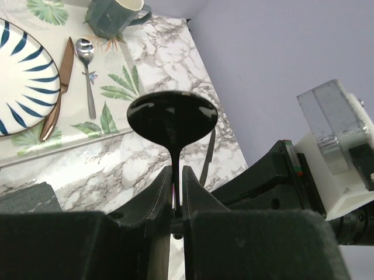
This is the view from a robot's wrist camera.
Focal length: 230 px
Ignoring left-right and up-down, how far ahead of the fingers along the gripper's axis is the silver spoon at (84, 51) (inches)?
14 inches in the pointing direction.
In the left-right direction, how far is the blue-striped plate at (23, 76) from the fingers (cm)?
26 centimetres left to line up with the blue-striped plate at (23, 76).
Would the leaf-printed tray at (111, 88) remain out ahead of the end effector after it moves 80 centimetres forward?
no
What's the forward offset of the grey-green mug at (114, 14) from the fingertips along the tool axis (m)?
I'd say 0.40 metres.
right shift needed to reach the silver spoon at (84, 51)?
no
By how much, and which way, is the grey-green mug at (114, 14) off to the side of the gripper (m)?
0.14 metres left or so.
